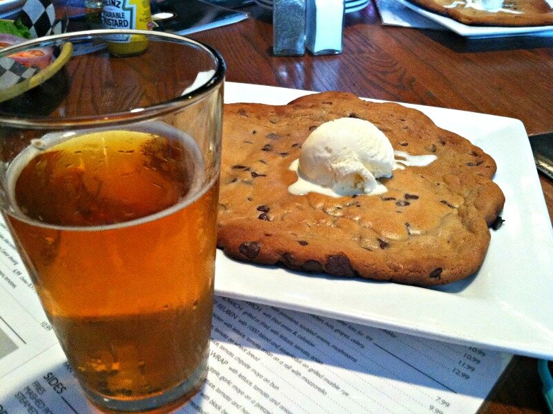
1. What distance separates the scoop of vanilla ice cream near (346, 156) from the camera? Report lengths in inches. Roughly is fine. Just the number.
19
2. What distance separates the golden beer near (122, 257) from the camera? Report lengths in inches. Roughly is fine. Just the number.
12
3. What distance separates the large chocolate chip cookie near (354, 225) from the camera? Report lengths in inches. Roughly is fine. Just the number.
18
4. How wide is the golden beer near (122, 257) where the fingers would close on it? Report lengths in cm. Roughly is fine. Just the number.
8
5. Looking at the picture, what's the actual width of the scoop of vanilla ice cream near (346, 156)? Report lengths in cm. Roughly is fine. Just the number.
6
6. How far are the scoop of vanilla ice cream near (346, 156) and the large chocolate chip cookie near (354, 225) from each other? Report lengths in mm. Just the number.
55
